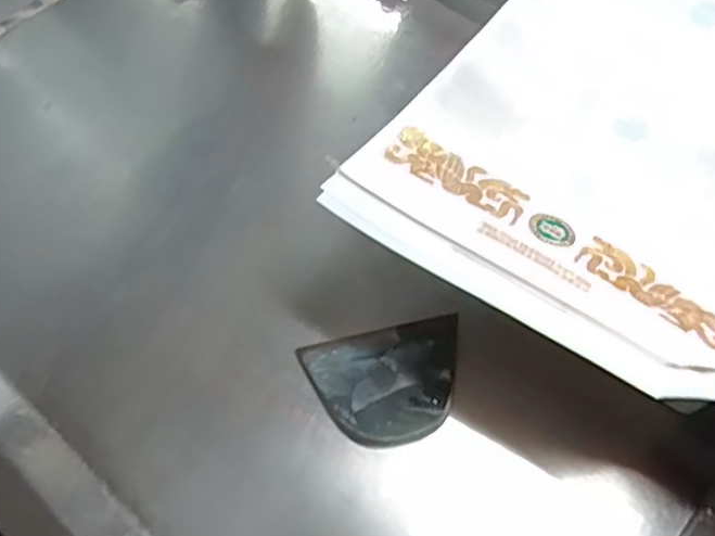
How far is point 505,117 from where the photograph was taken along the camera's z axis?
357mm

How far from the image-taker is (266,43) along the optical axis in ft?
1.918

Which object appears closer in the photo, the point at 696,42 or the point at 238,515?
the point at 238,515

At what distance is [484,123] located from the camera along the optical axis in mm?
354

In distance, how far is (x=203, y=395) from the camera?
1.167 ft

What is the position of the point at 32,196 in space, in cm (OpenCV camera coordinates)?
(-24.6, -5.4, 52.0)

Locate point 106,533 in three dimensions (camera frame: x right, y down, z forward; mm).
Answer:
(-115, 121, 318)

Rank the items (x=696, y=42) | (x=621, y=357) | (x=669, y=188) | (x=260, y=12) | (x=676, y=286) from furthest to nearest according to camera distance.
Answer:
(x=260, y=12) > (x=696, y=42) > (x=669, y=188) > (x=676, y=286) > (x=621, y=357)

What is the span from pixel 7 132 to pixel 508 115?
1.141ft

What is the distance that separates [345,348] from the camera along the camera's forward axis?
362 mm

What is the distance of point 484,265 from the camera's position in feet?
0.994

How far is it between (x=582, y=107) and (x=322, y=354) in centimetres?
19.0

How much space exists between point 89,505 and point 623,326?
25.5 centimetres

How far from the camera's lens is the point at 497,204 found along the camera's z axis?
12.80 inches

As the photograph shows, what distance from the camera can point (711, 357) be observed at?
0.284m

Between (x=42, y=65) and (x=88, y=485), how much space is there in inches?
12.09

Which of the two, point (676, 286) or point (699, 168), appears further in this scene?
point (699, 168)

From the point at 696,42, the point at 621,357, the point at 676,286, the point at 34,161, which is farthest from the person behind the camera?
the point at 34,161

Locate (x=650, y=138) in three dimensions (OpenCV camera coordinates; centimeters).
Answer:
(15.6, -6.9, 36.7)

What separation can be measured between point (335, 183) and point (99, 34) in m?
0.295

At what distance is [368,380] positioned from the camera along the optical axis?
0.348 metres

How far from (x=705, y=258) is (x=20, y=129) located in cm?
44.6

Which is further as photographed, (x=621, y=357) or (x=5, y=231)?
(x=5, y=231)
